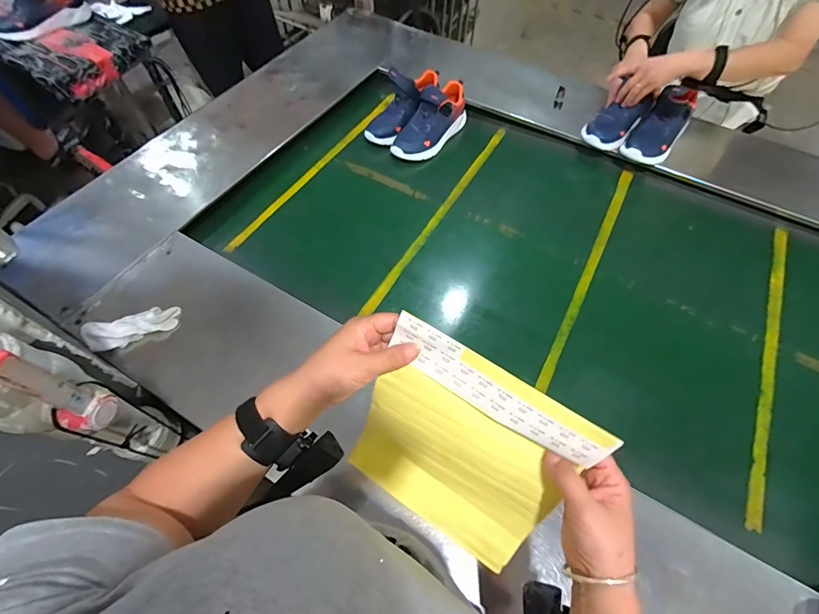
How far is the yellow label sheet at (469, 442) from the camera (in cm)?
40.0
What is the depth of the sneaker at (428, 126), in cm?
101.3
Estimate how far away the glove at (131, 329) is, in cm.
68.4
